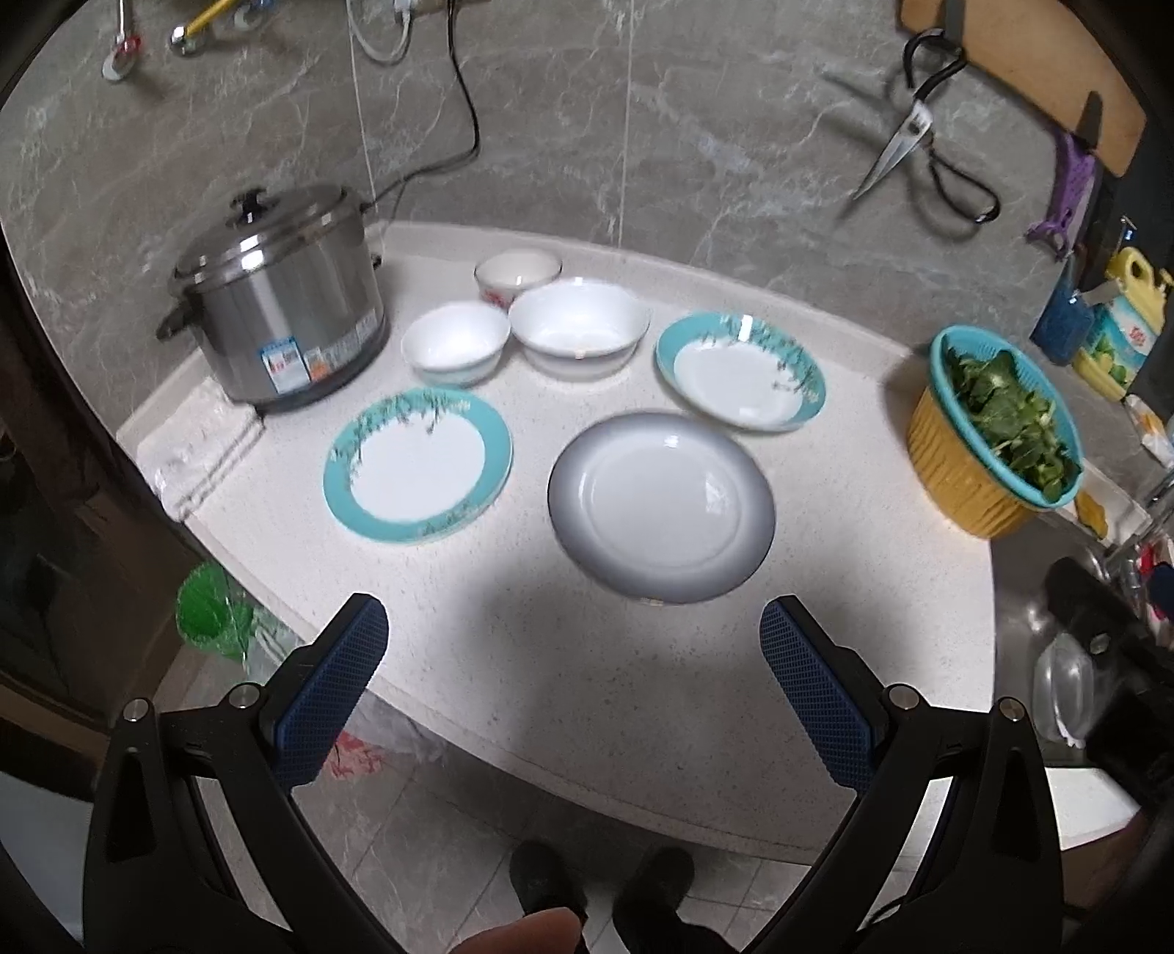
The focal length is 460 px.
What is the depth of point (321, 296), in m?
0.41
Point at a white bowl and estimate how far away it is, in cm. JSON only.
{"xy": [580, 329], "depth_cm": 58.2}
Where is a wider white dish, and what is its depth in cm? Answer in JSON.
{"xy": [662, 508], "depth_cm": 41.8}
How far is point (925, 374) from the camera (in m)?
0.51
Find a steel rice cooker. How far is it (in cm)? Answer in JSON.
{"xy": [275, 289], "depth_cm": 36.0}
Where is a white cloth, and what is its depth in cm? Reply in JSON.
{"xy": [210, 432], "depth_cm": 42.9}
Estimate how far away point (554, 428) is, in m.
0.48
